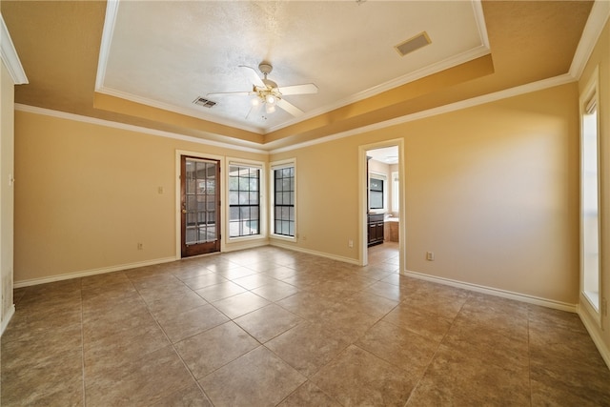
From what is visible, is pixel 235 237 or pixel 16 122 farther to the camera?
pixel 235 237

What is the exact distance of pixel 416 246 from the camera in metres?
3.69

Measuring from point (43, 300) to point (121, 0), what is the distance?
3.44 m

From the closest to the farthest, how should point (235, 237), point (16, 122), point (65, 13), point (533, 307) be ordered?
point (65, 13) < point (533, 307) < point (16, 122) < point (235, 237)

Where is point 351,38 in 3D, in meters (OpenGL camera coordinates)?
(0.47, 1.67, -2.36)

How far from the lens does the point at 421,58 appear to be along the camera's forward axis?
105 inches

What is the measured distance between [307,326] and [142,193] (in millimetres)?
3955

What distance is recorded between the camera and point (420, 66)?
2826 mm

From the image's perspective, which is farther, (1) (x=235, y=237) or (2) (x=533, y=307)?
(1) (x=235, y=237)

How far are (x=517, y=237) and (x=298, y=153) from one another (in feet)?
13.8

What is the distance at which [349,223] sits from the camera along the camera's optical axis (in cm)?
463

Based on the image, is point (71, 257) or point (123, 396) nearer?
point (123, 396)

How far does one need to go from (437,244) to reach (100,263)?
5.46 meters

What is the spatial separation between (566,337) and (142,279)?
508 cm

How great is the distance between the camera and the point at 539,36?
6.41 feet

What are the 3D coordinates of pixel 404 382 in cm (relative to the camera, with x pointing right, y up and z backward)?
(68, -122, -159)

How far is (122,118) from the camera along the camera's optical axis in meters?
3.83

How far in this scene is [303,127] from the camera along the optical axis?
4.61 metres

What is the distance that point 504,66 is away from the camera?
237 centimetres

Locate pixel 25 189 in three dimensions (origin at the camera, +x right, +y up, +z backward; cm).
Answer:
(-401, 20, -333)

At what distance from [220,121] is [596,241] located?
5.56 meters

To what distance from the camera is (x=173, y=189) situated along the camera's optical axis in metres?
4.73

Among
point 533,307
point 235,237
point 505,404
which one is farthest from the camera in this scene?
point 235,237
